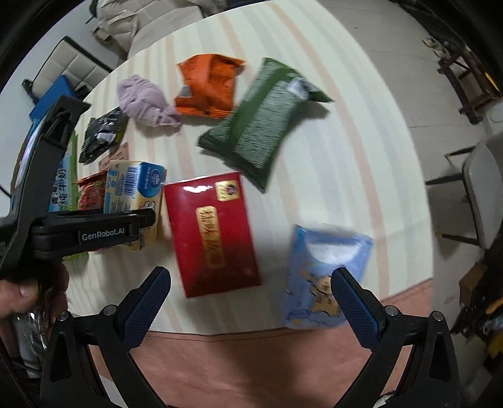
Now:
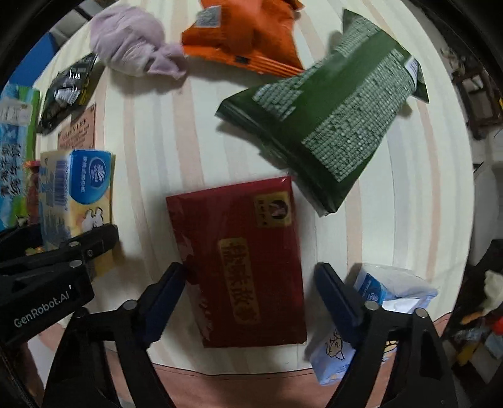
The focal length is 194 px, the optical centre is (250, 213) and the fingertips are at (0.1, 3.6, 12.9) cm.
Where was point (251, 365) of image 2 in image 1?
[238, 321]
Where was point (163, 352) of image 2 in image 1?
[173, 316]
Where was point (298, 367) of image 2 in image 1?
[275, 325]
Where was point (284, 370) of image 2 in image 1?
[265, 328]
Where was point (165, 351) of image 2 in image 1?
[175, 315]
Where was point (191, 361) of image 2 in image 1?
[193, 322]
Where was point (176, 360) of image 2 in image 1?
[183, 323]
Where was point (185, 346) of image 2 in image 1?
[188, 306]
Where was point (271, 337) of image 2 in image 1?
[234, 280]
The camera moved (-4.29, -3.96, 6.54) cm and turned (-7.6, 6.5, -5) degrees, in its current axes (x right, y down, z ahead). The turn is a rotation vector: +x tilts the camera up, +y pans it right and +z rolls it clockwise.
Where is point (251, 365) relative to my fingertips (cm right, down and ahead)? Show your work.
Same point in image 1: (238, 321)
Lens distortion: too large to triangulate
Depth ≈ 12.4 cm
Right of the camera ≈ 0.0 cm
Down from the camera ≈ 12.7 cm
Offset = (right, down, depth) - fingertips = (0.0, 12.7, 12.4) - (0.1, 3.6, 12.9) = (-0.1, 9.1, -0.5) cm
Between the fingers? no
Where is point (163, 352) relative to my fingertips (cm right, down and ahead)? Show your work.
Same point in image 1: (173, 316)
Lens distortion: too large to triangulate
Depth ≈ 12.8 cm
Right of the camera ≈ -7.9 cm
Down from the camera ≈ 12.6 cm
Offset = (right, down, depth) - fingertips = (-7.9, 12.6, 12.8) - (0.1, 3.6, 12.9) = (-8.0, 9.0, -0.1) cm
Between the fingers? no
